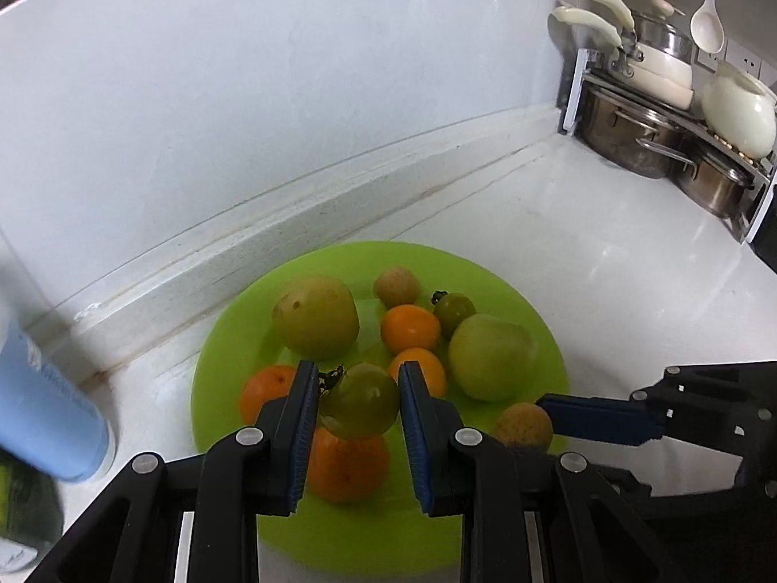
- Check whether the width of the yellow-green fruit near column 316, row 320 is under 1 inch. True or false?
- False
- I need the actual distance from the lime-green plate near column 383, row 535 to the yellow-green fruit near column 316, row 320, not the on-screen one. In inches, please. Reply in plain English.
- It comes to 4.6 inches.
